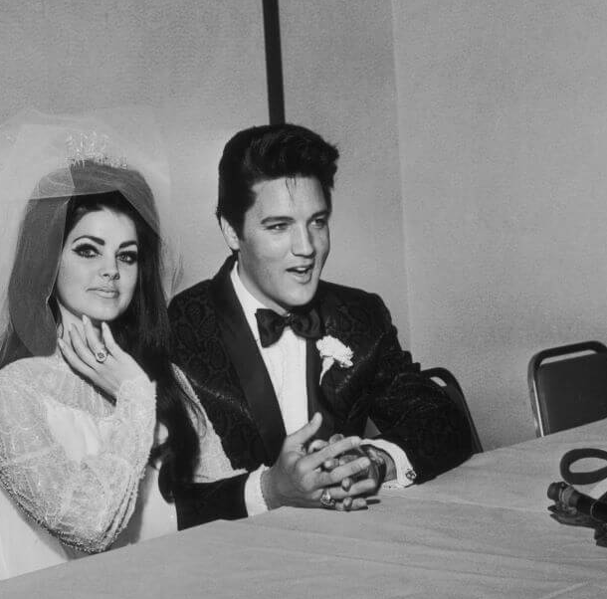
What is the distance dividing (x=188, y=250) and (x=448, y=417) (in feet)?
3.57

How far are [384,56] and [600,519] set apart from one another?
2.54m

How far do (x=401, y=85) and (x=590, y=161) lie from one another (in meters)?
0.65

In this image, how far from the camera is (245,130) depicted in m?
3.89

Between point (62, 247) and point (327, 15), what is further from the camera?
point (327, 15)

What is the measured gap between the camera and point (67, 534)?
291cm

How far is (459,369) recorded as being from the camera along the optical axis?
4.53 metres

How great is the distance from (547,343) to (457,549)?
2313 millimetres

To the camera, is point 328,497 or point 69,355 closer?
point 328,497

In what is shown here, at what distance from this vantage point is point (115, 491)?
293cm

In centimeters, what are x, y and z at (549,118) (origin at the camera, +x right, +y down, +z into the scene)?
(72, -53, 426)

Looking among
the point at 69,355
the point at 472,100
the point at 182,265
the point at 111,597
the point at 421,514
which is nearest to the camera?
the point at 111,597

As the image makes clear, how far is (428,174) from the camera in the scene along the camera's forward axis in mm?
4485

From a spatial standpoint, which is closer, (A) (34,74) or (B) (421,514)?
(B) (421,514)

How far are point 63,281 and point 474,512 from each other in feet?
3.72

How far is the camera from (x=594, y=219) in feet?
13.9

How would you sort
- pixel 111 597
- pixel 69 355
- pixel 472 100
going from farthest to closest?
pixel 472 100 → pixel 69 355 → pixel 111 597

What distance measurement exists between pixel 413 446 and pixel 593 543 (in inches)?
27.3

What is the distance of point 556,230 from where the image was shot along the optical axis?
4.29 meters

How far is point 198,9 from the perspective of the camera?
3.78 m

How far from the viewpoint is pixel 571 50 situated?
165 inches

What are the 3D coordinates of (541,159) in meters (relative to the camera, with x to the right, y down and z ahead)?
(0.70, -0.41, 4.29)

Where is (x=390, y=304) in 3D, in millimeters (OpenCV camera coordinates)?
(266, 16, 4489)
